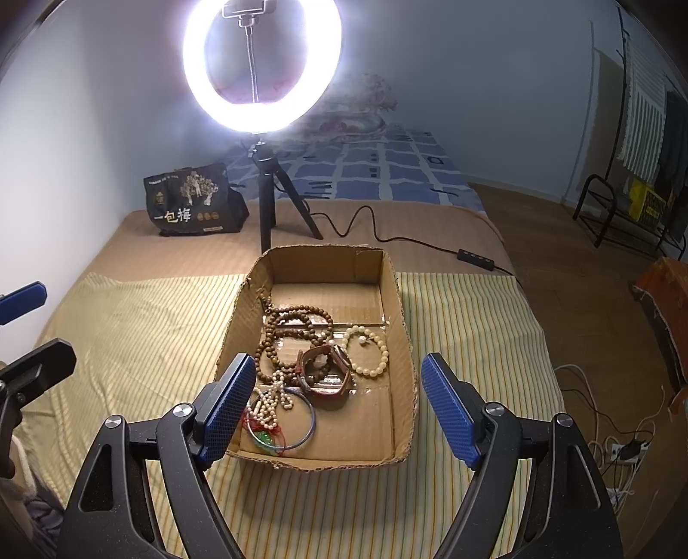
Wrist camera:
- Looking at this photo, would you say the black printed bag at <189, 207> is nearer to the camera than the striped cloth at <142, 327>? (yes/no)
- no
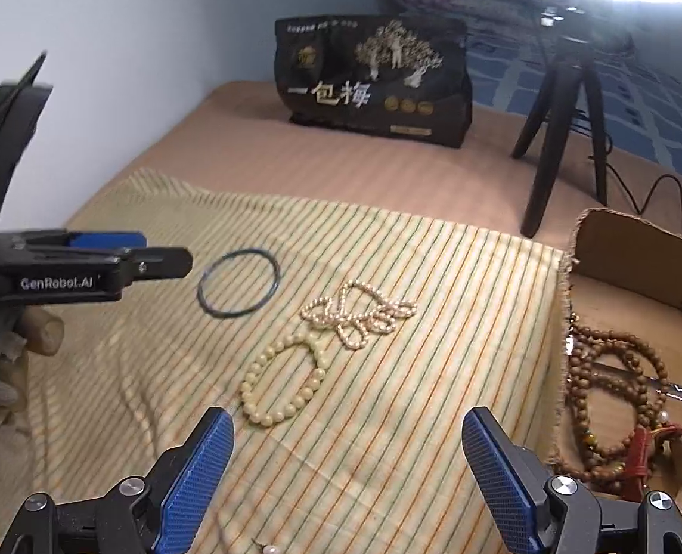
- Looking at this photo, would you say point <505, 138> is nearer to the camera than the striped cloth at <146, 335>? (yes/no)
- no
